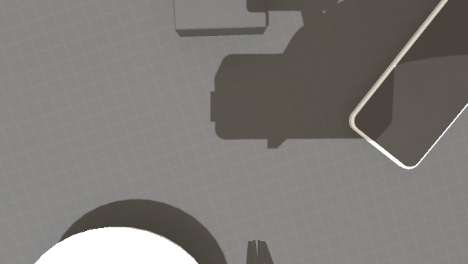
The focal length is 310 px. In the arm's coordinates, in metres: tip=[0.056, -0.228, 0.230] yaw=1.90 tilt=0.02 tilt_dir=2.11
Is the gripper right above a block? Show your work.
Block: pixel (219, 17)
Spot straight below the gripper: (244, 178)
Offset right in the picture ≈ -0.019 m
Offset up in the picture ≈ 0.127 m
Picture right, in the arm's axes = (cos(yaw), sin(yaw)) = (cos(1.90), sin(1.90)) = (-0.323, 0.946)
Picture up, in the arm's axes = (-sin(yaw), cos(yaw)) = (-0.946, -0.323)
Move = offset right · picture right + offset up · picture up = -0.019 · (-0.323, 0.946) + 0.127 · (-0.946, -0.323) = (-0.114, -0.059) m
Target = tip + move = (0.056, -0.228) + (-0.114, -0.059) = (-0.058, -0.287) m
Distance to move = √((-0.114)² + (-0.059)²) = 0.128 m
Lined up (within 0.02 m)? 0.128 ≥ 0.02, so no
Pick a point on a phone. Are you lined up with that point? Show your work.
Phone: pixel (419, 89)
Spot straight below the gripper: (244, 178)
Offset right in the picture ≈ 0.142 m
Offset up in the picture ≈ 0.076 m
Picture right, in the arm's axes = (cos(yaw), sin(yaw)) = (cos(1.90), sin(1.90)) = (-0.323, 0.946)
Picture up, in the arm's axes = (-sin(yaw), cos(yaw)) = (-0.946, -0.323)
Move = offset right · picture right + offset up · picture up = 0.142 · (-0.323, 0.946) + 0.076 · (-0.946, -0.323) = (-0.118, 0.110) m
Target = tip + move = (0.056, -0.228) + (-0.118, 0.110) = (-0.062, -0.118) m
Distance to move = √((-0.118)² + 0.110²) = 0.161 m
Lined up (within 0.02 m)? 0.161 ≥ 0.02, so no
